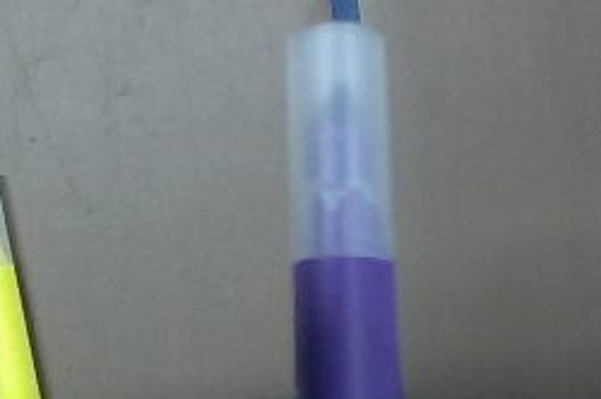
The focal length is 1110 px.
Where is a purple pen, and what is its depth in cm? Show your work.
Position in the image: (337, 106)
Edge pixels: (297, 333), (396, 327)
Size in pixels = √((396 − 297)² + (333 − 327)²) = 99 px
Actual size ≈ 1.4 cm
Depth = focal length × actual size / size in pixels = 1110 × 1.4 / 99 = 15.7 cm
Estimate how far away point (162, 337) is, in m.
0.408
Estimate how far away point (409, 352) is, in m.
0.394
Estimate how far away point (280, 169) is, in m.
0.405
